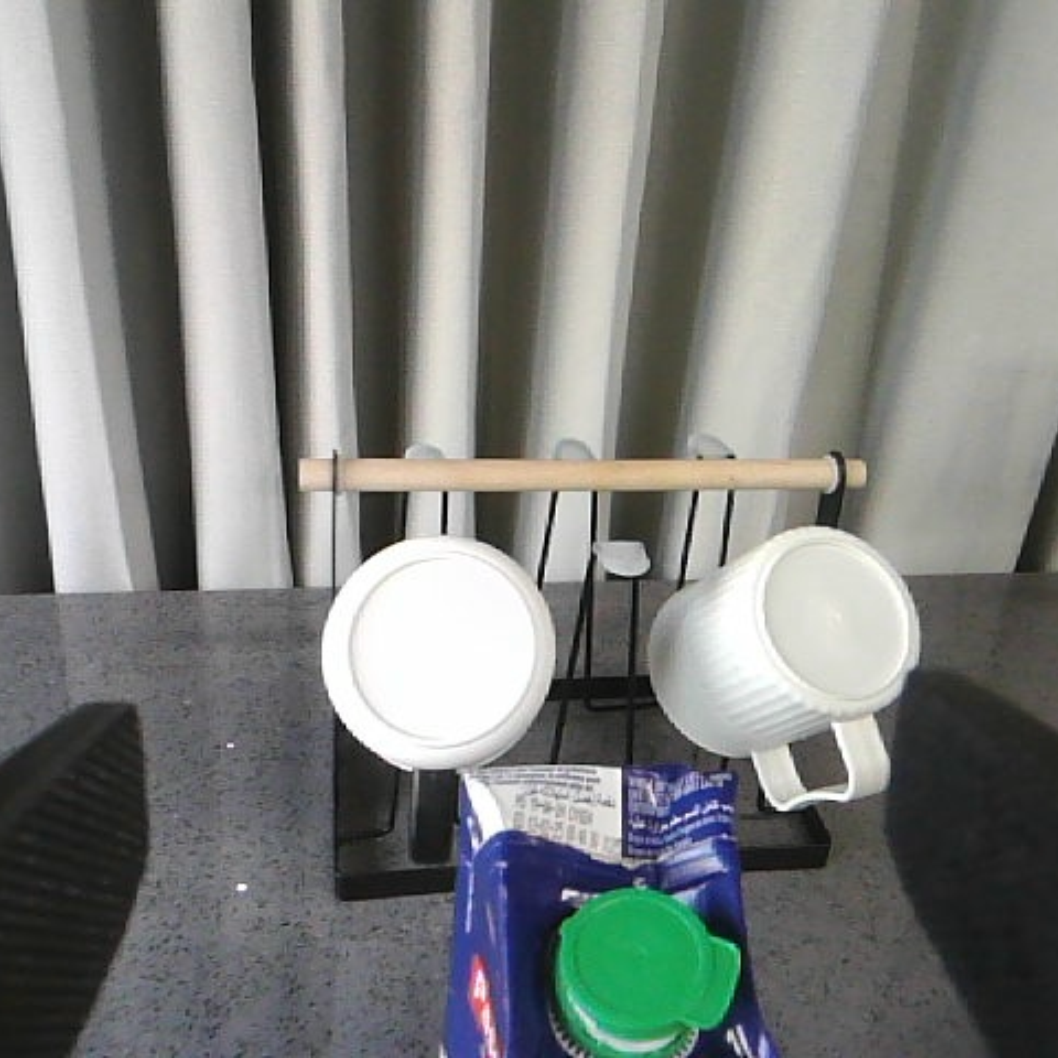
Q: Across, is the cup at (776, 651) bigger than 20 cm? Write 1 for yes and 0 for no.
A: 0
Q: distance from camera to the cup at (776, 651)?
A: 40.7 cm or so.
